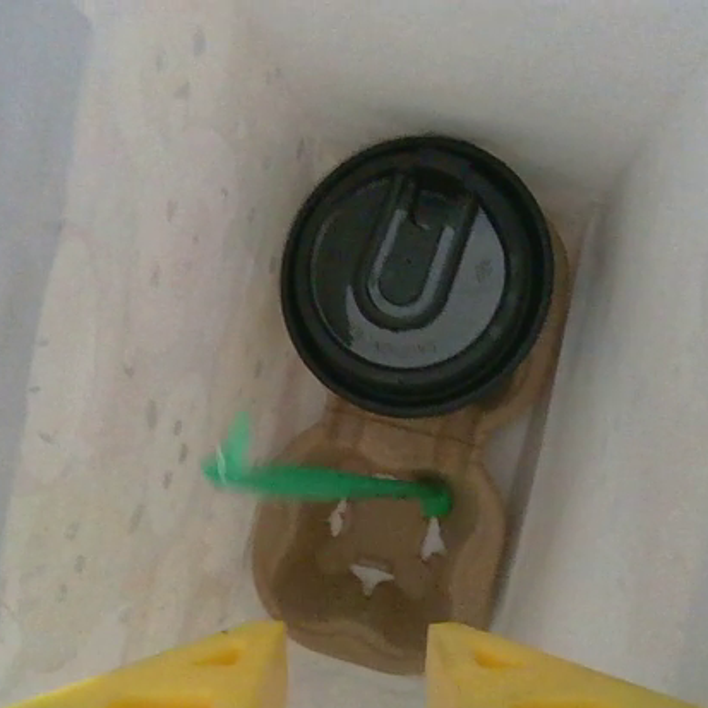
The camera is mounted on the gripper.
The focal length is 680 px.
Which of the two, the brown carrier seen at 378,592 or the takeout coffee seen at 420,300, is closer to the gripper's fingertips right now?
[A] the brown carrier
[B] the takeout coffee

B

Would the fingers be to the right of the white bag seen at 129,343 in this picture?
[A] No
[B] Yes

B

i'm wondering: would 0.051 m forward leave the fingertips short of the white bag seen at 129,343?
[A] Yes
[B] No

A

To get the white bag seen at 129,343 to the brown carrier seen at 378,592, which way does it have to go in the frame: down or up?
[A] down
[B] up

A

